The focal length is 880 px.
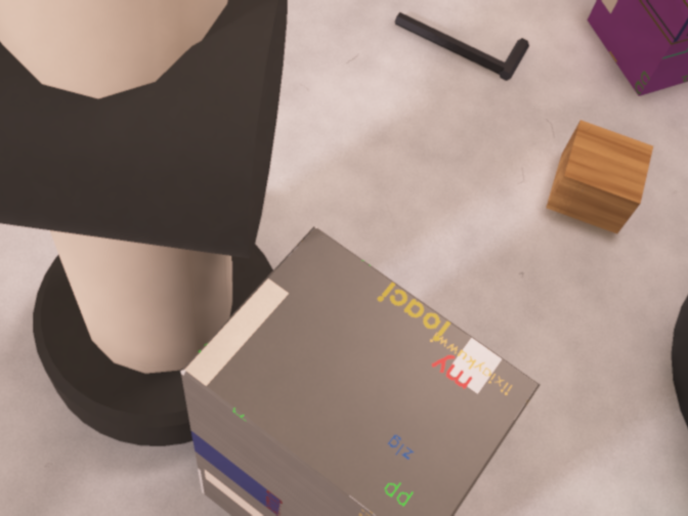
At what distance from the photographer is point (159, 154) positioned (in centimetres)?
22.0

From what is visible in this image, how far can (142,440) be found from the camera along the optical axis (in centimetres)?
37.3

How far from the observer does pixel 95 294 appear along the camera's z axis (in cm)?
30.5

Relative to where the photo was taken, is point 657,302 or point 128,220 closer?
point 128,220

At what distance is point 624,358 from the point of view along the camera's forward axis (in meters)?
0.425

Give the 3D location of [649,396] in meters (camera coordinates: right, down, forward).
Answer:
(0.147, 0.067, 0.417)

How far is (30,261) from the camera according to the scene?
41.9cm

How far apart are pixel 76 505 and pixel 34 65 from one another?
0.219m

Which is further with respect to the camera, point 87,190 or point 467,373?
point 467,373

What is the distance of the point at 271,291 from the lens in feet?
0.860

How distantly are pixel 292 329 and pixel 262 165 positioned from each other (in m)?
0.048

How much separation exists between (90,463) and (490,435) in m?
0.201

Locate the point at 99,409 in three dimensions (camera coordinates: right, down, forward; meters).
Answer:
(-0.097, 0.060, 0.355)

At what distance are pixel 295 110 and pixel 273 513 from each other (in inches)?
9.26

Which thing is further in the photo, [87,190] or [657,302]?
[657,302]

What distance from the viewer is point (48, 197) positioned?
0.230m

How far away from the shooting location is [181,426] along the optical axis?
0.360 metres
